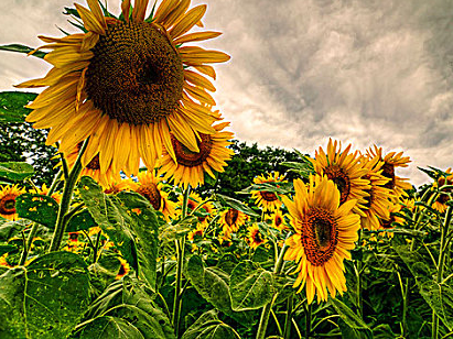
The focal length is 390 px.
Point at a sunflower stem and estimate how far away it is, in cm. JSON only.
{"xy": [66, 198], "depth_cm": 50.0}
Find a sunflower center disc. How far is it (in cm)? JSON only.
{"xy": [135, 74], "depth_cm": 56.2}
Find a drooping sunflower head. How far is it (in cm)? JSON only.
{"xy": [129, 79], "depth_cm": 56.4}
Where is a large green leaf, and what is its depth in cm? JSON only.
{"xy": [126, 225], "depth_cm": 44.5}
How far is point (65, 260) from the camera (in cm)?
43.1
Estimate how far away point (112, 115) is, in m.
0.591
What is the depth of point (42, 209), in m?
0.498
